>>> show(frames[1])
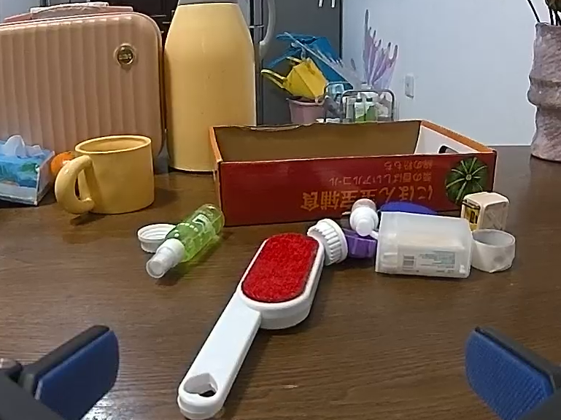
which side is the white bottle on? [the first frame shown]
right
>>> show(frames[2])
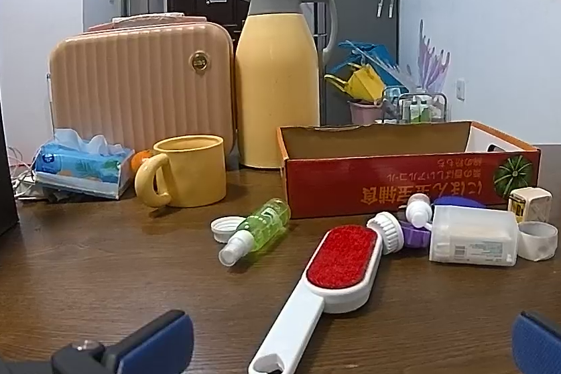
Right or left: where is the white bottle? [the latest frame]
right
